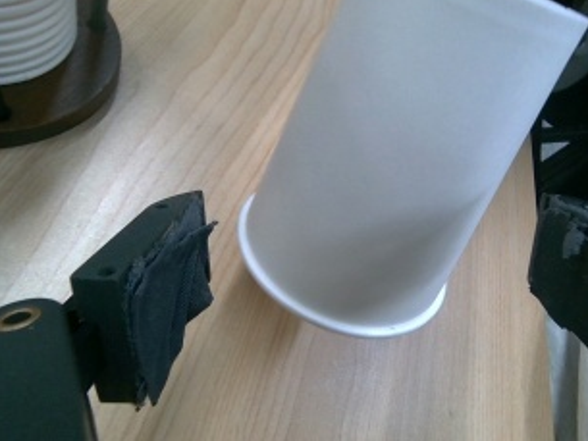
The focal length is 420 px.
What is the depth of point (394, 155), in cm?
10.3
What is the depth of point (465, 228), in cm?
11.9
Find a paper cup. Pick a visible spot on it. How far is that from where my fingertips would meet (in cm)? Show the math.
Where the fingertips would meet: at (363, 237), depth ~ 11.4 cm
Paper cup: at (446, 51), depth ~ 9.2 cm
Ahead = object depth - fingertip depth = 9.2 - 11.4 = -2.2 cm
Right of the fingertips ~ 1.6 cm
Down from the fingertips ~ -4.3 cm
Total distance = sqrt(ahead**2 + right**2 + down**2) = sqrt((-2.2)**2 + 1.6**2 + (-4.3)**2) = 5.1 cm
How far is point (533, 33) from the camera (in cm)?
9.0
